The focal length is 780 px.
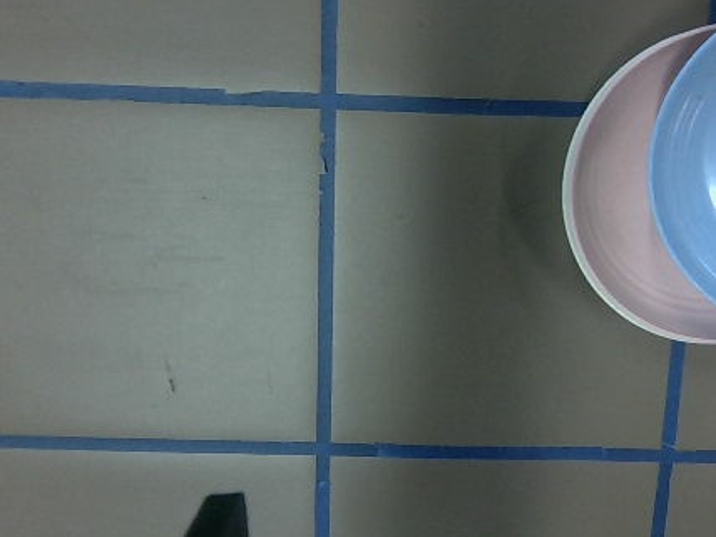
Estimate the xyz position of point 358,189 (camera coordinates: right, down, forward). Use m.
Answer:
(0.001, -0.051, 0.502)

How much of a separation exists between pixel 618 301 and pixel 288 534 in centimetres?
28.3

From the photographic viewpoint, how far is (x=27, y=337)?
1.763 feet

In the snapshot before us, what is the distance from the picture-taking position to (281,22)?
478 millimetres

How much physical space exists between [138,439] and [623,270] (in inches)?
13.68

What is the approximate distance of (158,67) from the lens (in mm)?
488

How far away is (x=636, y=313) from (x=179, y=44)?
33.5cm

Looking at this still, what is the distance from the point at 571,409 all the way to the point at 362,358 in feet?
0.491

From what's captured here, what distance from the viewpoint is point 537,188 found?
49.7 centimetres

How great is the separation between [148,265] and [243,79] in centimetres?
13.7

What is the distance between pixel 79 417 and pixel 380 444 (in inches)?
8.09

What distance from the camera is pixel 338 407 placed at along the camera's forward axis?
539mm

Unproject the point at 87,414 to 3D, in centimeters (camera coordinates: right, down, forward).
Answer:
(-18.2, 9.8, 54.9)

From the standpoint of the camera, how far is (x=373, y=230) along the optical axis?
1.667 ft

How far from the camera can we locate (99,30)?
48.4cm

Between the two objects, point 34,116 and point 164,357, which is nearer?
point 34,116

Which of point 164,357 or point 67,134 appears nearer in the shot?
point 67,134

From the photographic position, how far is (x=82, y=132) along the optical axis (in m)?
0.501

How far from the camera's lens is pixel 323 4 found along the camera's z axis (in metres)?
0.474

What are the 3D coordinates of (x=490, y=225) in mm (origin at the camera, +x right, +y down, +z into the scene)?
(87, -29, 504)
